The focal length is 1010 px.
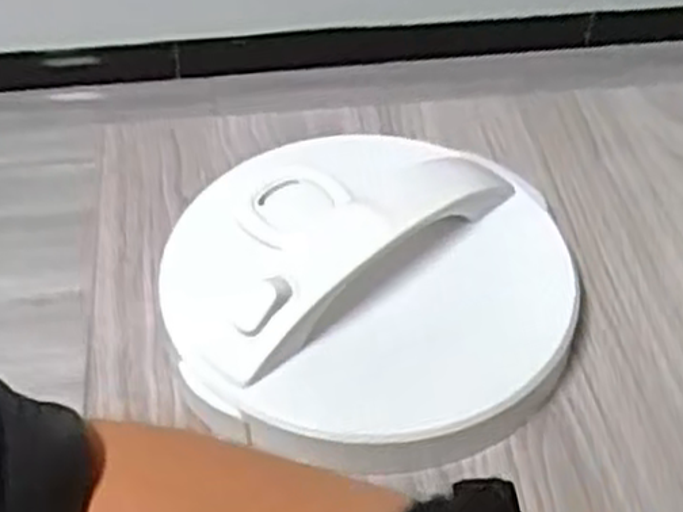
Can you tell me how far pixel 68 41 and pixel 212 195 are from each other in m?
1.432

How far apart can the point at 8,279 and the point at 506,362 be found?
122.1cm

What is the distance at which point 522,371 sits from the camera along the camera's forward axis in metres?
0.467

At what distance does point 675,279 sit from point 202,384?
242mm

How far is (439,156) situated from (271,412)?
17.6cm

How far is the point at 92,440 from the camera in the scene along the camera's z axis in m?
0.342

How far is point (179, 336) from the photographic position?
45.3cm

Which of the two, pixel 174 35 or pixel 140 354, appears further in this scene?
pixel 174 35

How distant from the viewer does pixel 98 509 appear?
0.320 metres

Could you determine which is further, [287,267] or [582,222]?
[582,222]

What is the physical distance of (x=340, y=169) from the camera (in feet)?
1.759

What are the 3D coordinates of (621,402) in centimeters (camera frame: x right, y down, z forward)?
(13.5, 7.1, 48.1)

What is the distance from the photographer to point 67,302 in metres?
1.525

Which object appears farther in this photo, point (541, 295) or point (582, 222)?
point (582, 222)

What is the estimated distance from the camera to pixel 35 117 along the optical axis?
193.2 cm

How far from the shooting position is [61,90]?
196.6 cm

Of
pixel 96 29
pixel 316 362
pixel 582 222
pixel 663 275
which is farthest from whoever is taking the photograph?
pixel 96 29

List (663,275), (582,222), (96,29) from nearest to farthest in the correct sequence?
(663,275), (582,222), (96,29)

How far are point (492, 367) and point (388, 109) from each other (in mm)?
224

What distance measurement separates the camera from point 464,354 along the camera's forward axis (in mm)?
464

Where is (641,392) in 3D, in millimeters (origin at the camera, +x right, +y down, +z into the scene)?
(144, 65, 480)

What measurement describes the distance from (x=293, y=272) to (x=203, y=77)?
5.114ft

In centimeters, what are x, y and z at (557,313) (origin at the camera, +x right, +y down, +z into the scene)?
(10.5, 2.8, 48.7)
